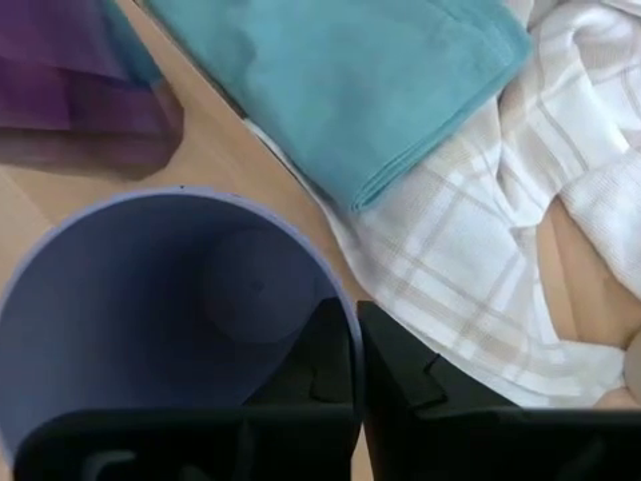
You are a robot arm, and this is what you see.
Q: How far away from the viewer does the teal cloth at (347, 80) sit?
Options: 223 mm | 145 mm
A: 223 mm
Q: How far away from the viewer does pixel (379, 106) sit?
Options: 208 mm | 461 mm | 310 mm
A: 208 mm
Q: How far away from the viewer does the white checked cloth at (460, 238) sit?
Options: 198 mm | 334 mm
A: 198 mm
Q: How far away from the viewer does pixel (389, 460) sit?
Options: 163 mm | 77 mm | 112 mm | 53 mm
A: 77 mm
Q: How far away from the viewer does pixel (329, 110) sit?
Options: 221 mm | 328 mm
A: 221 mm
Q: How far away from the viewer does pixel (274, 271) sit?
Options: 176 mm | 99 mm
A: 176 mm
